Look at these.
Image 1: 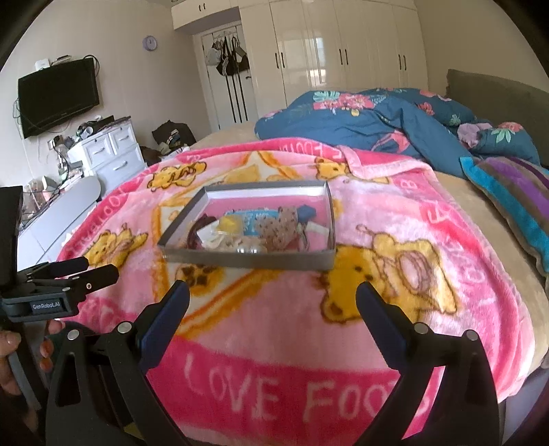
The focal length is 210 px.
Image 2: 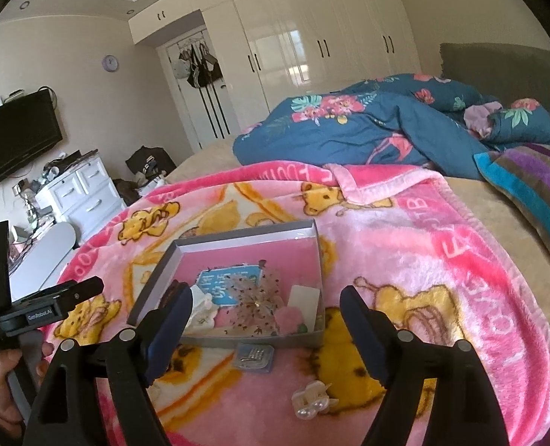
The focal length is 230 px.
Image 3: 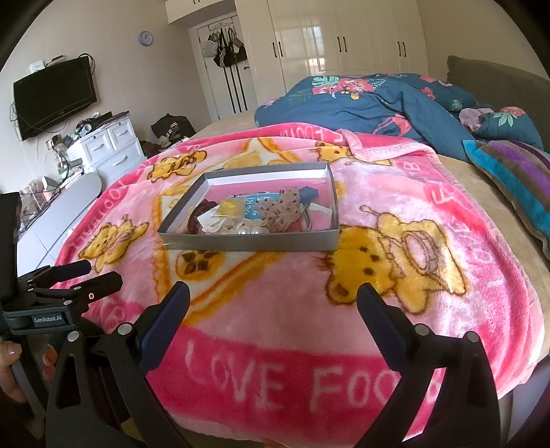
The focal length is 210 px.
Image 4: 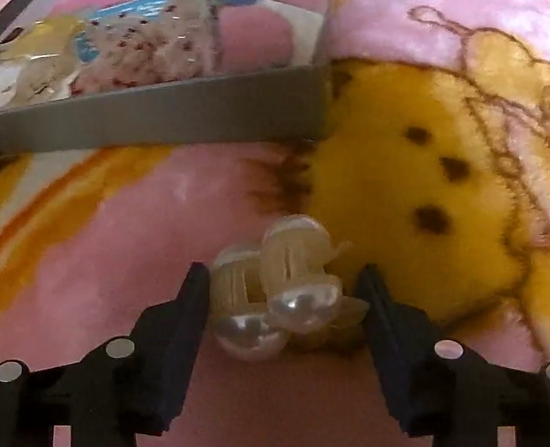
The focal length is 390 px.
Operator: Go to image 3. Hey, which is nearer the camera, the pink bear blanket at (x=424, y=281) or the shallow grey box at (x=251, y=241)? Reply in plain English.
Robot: Comparing how far the pink bear blanket at (x=424, y=281) and the shallow grey box at (x=251, y=241) are from the camera, the nearer is the pink bear blanket.
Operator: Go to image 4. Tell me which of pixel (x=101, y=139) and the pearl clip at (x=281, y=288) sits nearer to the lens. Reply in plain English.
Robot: Comparing how far pixel (x=101, y=139) and the pearl clip at (x=281, y=288) are from the camera, the nearer is the pearl clip at (x=281, y=288).
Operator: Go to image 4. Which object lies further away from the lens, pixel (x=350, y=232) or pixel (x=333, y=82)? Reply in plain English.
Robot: Measured from the camera, the farther of pixel (x=350, y=232) and pixel (x=333, y=82) is pixel (x=333, y=82).
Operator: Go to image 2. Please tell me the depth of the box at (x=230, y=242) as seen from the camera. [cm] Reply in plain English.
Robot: The camera sees the box at (x=230, y=242) at a depth of 45.3 cm.
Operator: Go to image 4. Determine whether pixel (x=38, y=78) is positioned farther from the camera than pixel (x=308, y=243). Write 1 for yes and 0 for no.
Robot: 1
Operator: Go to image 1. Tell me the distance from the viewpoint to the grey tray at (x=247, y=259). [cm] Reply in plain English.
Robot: The range from the camera to the grey tray at (x=247, y=259) is 30.8 cm.
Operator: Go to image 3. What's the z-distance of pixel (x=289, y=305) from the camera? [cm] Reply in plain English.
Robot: From where the picture was taken, pixel (x=289, y=305) is about 23.1 cm away.
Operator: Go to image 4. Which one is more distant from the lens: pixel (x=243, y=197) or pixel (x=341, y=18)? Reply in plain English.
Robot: Of pixel (x=243, y=197) and pixel (x=341, y=18), the more remote from the camera is pixel (x=341, y=18).
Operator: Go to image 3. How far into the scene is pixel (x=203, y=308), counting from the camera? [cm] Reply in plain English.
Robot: Looking through the camera, pixel (x=203, y=308) is about 24.4 cm away.
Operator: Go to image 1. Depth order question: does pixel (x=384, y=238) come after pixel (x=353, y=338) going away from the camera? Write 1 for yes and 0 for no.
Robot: 1
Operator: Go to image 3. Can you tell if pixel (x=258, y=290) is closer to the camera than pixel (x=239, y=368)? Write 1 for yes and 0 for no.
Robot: 0
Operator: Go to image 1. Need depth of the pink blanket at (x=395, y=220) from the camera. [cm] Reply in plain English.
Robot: The camera's distance to the pink blanket at (x=395, y=220) comes out to 35.3 cm.
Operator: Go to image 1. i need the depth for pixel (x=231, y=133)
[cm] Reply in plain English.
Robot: The distance from the camera to pixel (x=231, y=133) is 130.2 cm.
